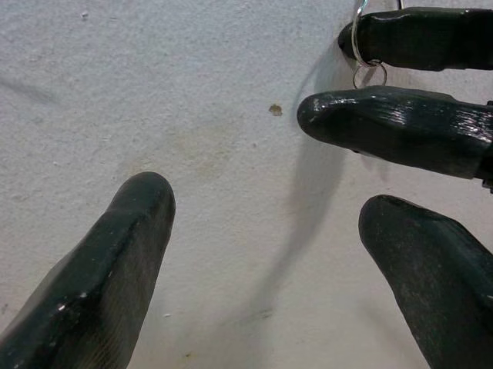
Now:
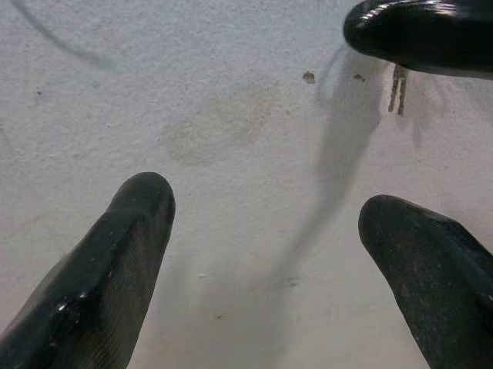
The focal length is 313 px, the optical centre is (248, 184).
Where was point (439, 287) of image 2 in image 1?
on the gripper
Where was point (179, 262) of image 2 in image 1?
hidden
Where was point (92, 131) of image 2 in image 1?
[36, 170]
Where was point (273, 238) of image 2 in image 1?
[242, 272]
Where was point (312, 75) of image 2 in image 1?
[279, 108]
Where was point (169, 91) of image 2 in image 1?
[124, 126]
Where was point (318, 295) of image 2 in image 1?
[291, 325]
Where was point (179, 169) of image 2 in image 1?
hidden
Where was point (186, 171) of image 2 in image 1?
hidden
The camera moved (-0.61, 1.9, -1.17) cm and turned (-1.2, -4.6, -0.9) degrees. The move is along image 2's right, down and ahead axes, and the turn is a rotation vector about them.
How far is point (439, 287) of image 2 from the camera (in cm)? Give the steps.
In image 1: it moves with the camera, so can't triangulate
Depth ≈ 6.8 cm
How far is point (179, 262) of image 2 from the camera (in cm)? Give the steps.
In image 1: hidden, so can't triangulate
Depth ≈ 24.2 cm
